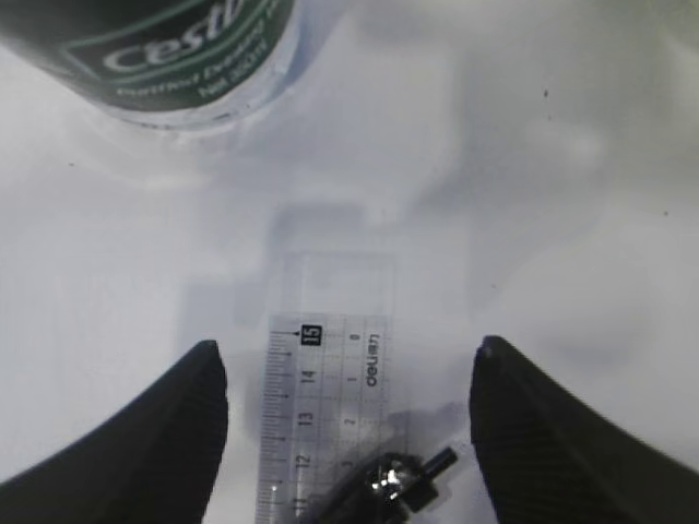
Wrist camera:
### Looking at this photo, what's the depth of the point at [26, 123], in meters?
0.143

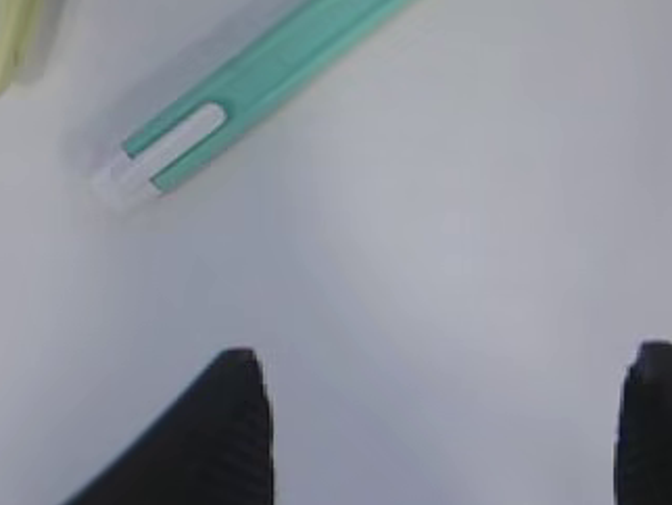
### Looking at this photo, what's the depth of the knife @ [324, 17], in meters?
0.241

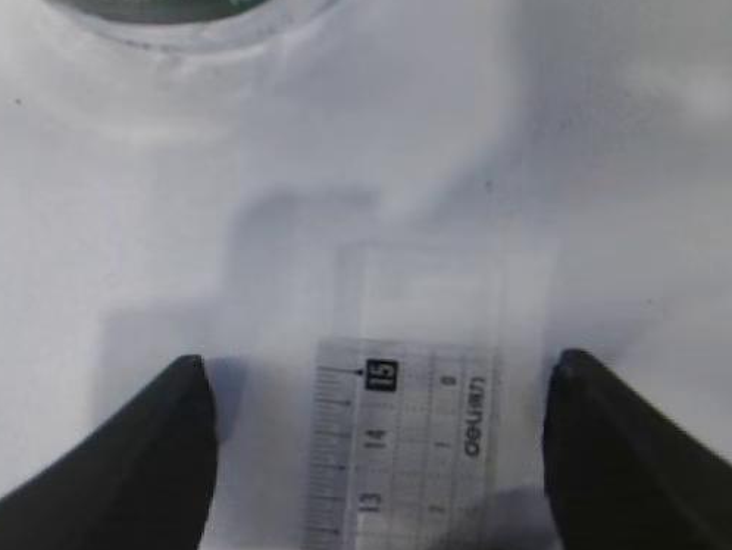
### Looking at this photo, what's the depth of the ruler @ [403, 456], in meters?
0.129

